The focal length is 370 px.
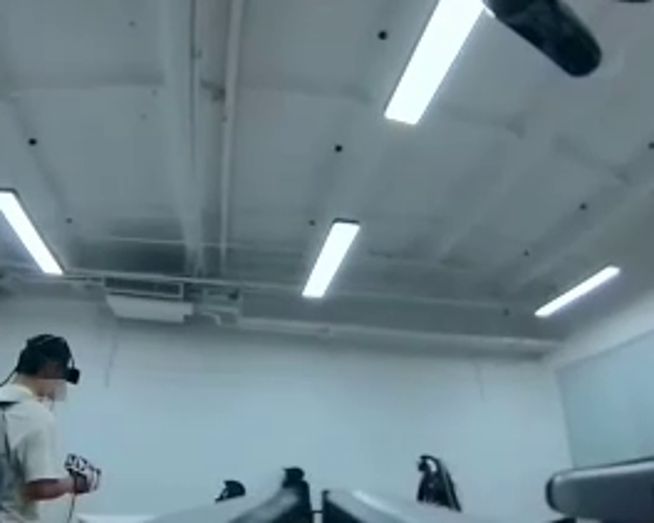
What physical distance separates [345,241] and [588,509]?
262.4 cm

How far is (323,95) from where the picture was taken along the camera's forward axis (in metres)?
2.480

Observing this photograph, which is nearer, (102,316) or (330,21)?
(330,21)

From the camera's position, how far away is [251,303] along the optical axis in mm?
3965

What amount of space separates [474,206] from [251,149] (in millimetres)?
2165

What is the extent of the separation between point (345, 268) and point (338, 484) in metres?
2.478

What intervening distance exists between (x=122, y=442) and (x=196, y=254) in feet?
6.754

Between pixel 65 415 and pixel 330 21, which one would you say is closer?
pixel 330 21

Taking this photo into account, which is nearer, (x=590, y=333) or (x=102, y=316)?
(x=102, y=316)

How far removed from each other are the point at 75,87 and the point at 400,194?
275.2cm

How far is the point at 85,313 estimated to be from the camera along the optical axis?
3609 mm

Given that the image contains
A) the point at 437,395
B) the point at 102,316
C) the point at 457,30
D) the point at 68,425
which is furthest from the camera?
the point at 437,395

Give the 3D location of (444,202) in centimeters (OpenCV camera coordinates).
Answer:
(115.3, -59.3, 362.5)

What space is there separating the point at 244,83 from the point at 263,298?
7.640ft

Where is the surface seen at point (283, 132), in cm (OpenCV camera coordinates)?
(-31.7, -98.1, 277.1)

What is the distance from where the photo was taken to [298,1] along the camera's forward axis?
195.2 cm

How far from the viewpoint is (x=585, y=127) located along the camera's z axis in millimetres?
2833

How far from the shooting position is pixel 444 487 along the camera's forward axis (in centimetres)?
146.2

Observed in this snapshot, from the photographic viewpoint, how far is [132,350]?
141.27 inches

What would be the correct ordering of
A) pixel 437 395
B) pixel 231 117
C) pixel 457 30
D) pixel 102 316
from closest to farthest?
pixel 457 30, pixel 231 117, pixel 102 316, pixel 437 395

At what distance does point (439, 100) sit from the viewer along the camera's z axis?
264.9cm

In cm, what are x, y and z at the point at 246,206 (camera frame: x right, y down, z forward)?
(-74.5, -52.0, 343.9)

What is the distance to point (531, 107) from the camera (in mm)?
2697
